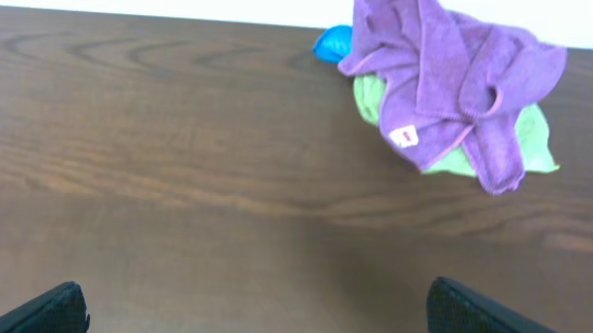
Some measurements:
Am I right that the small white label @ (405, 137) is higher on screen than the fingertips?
Yes.

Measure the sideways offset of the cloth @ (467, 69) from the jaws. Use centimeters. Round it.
Right 23 cm.

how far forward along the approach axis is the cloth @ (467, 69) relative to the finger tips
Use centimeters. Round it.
Approximately 31 cm.

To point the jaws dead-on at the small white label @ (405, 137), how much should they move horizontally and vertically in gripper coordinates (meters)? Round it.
Right 0.17 m; down 0.05 m.

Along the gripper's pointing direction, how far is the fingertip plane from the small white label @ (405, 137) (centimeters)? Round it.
Approximately 30 cm.

